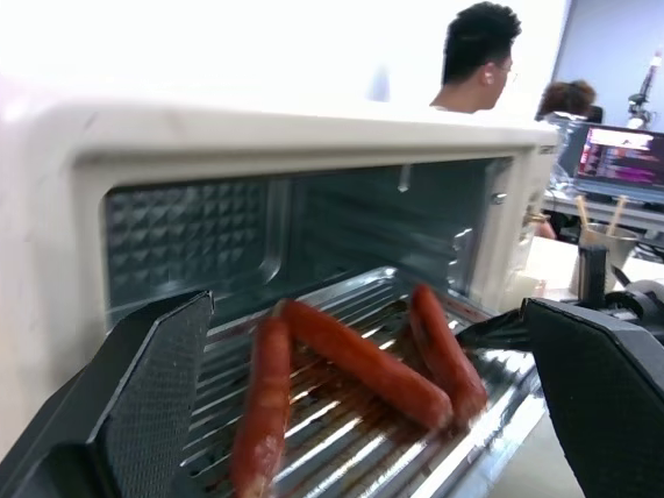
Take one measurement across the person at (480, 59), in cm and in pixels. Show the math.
Real size: about 17.7 cm
Opposite edges: (443, 51), (510, 66)
Apparent size = sqrt((510 - 443)^2 + (66 - 51)^2) = 69 px
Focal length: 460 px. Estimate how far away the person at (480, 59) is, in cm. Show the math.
Depth = focal length * real size / apparent size = 460 * 17.7 / 69 = 118.0 cm
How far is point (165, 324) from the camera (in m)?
0.08
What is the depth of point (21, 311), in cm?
9.1
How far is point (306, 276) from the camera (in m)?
0.42
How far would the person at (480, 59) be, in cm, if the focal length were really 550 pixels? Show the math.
Depth = focal length * real size / apparent size = 550 * 17.7 / 69 = 141.1 cm
